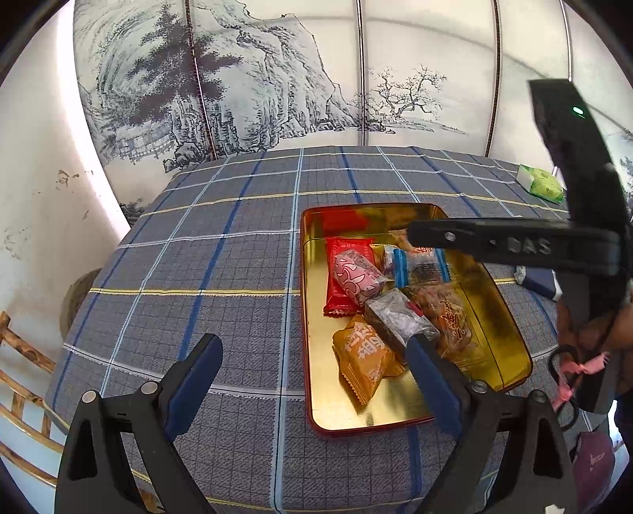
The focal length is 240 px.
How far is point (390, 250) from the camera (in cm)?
25.1
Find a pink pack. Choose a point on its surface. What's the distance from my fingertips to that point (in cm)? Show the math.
Where the fingertips would meet: pixel (314, 332), depth ≈ 13.1 cm
Pink pack: pixel (358, 277), depth ≈ 20.9 cm
Forward = object depth - fingertip depth = 20.9 - 13.1 = 7.8 cm
Right of the fingertips ≈ 3.8 cm
Down from the fingertips ≈ -2.8 cm
Straight-line distance = √(forward² + right² + down²) = √(7.8² + 3.8² + (-2.8)²) = 9.1 cm
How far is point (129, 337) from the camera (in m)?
0.218
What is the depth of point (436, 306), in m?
0.198
